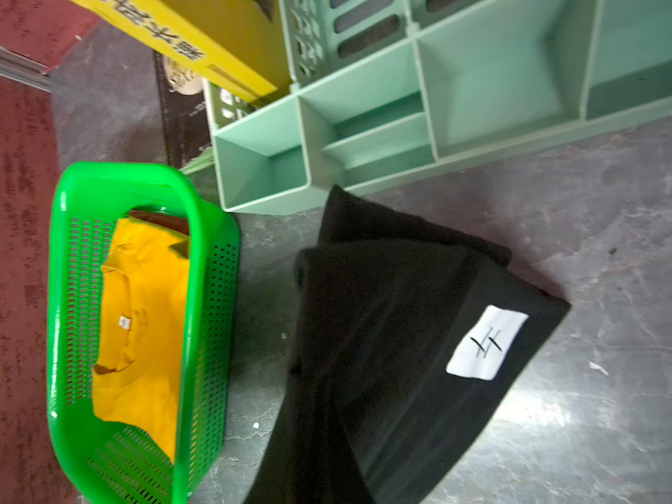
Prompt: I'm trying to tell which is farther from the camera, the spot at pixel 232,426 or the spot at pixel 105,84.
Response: The spot at pixel 105,84.

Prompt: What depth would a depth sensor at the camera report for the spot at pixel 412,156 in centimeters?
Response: 24.5 cm.

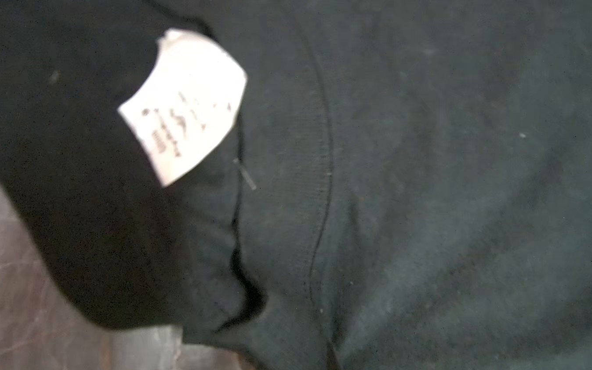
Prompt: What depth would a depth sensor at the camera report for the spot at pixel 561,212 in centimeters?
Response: 10.2 cm.

